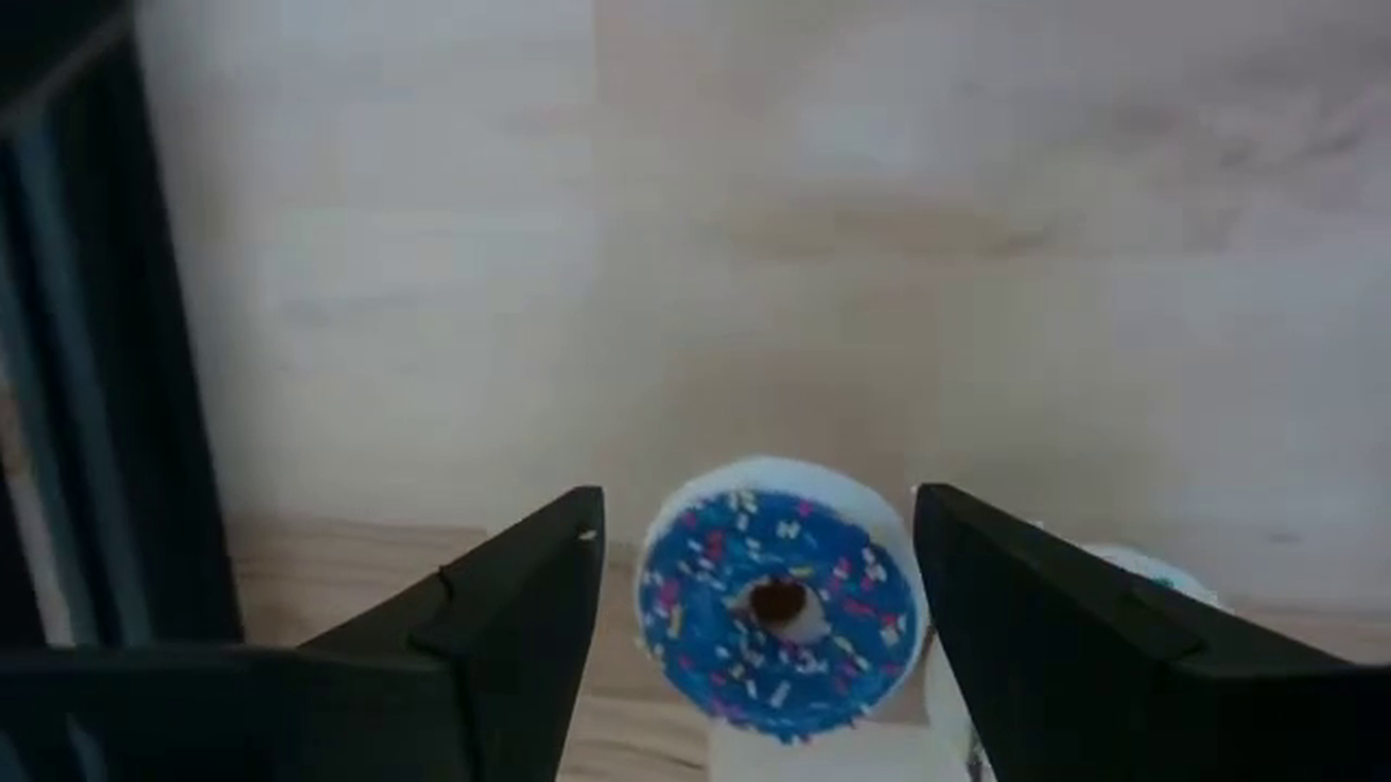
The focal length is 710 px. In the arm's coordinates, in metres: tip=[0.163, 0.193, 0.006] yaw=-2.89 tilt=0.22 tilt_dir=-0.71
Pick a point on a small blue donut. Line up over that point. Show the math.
Small blue donut: pixel (790, 691)
Spot straight below the gripper: (765, 521)
Gap right in the picture ≈ 0.004 m
Gap up in the picture ≈ -0.029 m
Picture right, in the arm's axes = (cos(yaw), sin(yaw)) = (cos(-2.89), sin(-2.89)) = (-0.969, -0.249)
Picture up, in the arm's axes = (-sin(yaw), cos(yaw)) = (0.249, -0.969)
Move = gap right * picture right + gap up * picture up = 0.004 * (-0.969, -0.249) + (-0.029) * (0.249, -0.969) = (-0.011, 0.027) m
New position = tip + move = (0.163, 0.193) + (-0.011, 0.027) = (0.152, 0.220) m
Distance to move = sqrt((-0.011)^2 + 0.027^2) = 0.029 m
Lined up already (within 0.02 m)? 0.029 >= 0.02, so no
